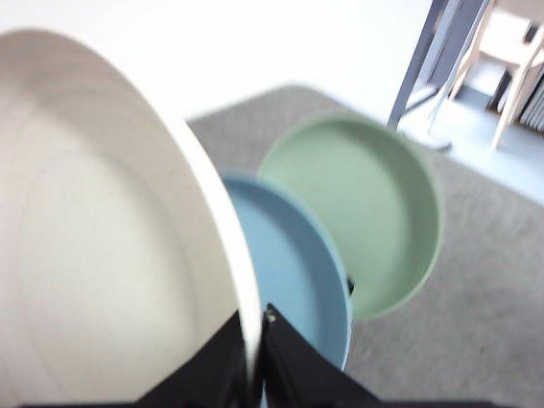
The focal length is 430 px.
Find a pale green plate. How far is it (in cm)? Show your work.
Location: (355, 172)
Endpoints: (309, 121), (421, 284)
Apparent size = √((421 − 309)² + (284 − 121)²) = 198 px
Physical size ≈ 18.7 cm
Distance from the camera = focal length × physical size / apparent size = 430 × 18.7 / 198 = 40.6 cm
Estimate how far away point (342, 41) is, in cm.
95.5
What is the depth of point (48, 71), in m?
0.160
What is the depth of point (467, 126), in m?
2.661
